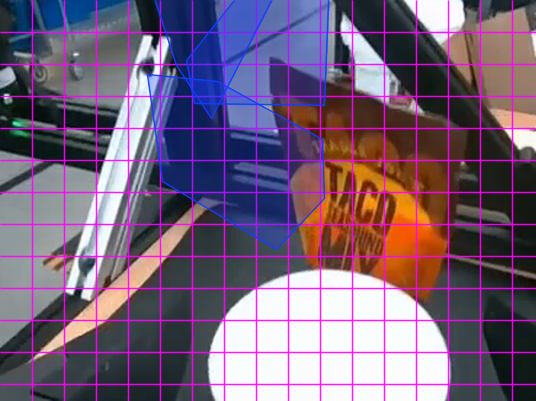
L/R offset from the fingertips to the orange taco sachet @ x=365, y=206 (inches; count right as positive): +0.6
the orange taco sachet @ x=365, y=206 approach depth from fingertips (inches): 2.9
